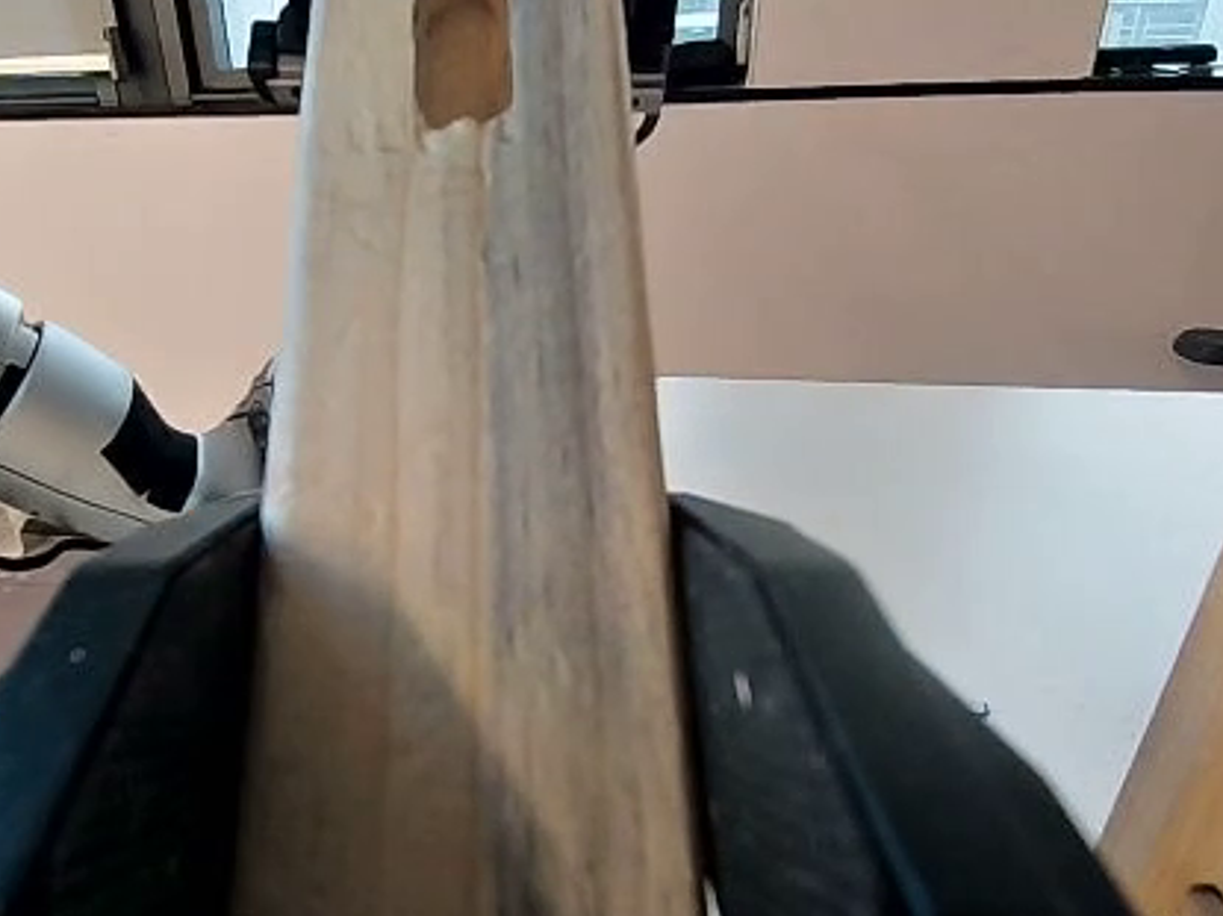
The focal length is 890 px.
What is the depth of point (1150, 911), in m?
0.202
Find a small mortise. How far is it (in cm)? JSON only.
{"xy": [455, 19], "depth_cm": 11.5}
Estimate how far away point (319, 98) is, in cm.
11.2
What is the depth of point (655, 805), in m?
0.077
